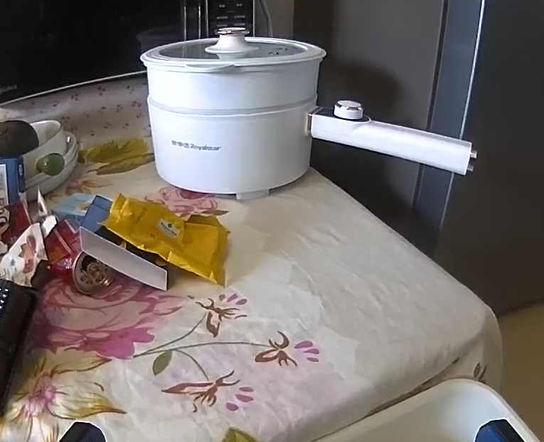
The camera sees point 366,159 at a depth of seventy-four centimetres.
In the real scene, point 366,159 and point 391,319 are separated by forty-three centimetres, point to point.
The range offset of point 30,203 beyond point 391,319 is nineteen centimetres.
